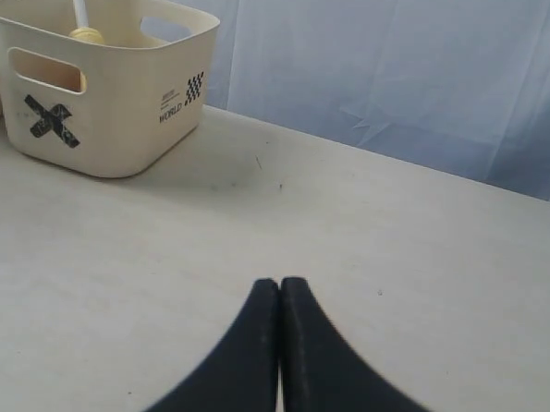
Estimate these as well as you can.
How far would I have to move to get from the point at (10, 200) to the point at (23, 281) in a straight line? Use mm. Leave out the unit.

109

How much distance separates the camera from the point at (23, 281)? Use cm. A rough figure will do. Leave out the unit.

35

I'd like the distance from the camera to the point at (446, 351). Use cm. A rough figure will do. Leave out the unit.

37

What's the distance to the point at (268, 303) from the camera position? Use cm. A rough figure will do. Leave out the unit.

10

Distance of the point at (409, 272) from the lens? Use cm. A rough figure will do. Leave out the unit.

45

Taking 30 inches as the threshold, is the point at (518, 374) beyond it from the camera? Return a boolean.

False

